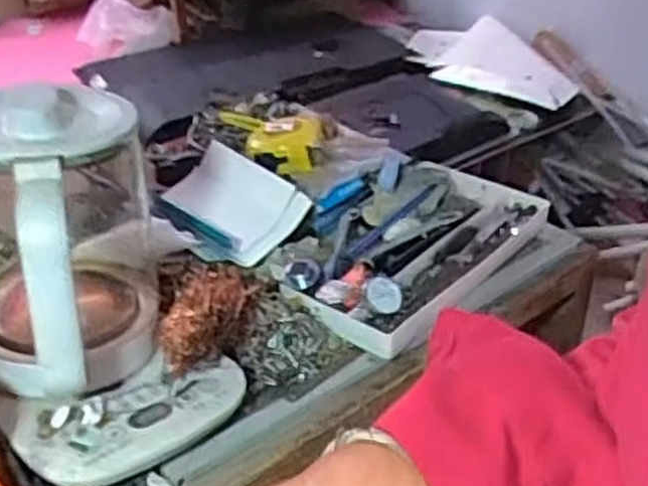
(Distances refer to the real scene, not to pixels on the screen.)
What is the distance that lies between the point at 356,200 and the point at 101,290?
0.264 meters

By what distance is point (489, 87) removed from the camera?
2.112 m

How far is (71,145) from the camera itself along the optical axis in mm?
503

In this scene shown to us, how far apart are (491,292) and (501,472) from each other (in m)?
0.401

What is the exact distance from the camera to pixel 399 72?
2.147 m

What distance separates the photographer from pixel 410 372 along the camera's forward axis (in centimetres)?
65.0

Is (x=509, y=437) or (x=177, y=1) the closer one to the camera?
(x=509, y=437)

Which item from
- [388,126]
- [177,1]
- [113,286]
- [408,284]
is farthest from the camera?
[177,1]

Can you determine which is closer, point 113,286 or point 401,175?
point 113,286

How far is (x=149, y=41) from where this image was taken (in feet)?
7.334

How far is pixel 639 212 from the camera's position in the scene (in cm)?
207.6

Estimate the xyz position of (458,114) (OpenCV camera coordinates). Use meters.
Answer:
(0.322, -0.309, 1.950)

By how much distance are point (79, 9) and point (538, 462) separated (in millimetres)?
2463

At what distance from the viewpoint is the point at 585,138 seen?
7.240 ft

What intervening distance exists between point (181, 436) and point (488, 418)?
0.271 m

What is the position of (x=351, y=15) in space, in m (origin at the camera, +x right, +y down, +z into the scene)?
(0.078, -0.648, 2.315)

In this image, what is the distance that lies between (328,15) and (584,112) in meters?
0.775

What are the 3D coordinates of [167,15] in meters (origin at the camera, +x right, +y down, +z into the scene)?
(-0.427, -0.620, 2.199)

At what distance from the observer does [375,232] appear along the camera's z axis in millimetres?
761

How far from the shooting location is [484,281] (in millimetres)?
712

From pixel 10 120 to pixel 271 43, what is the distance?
1.985 meters

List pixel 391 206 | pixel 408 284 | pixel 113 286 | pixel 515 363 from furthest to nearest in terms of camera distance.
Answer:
pixel 391 206 > pixel 408 284 > pixel 113 286 > pixel 515 363

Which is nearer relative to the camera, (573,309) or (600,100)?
(573,309)
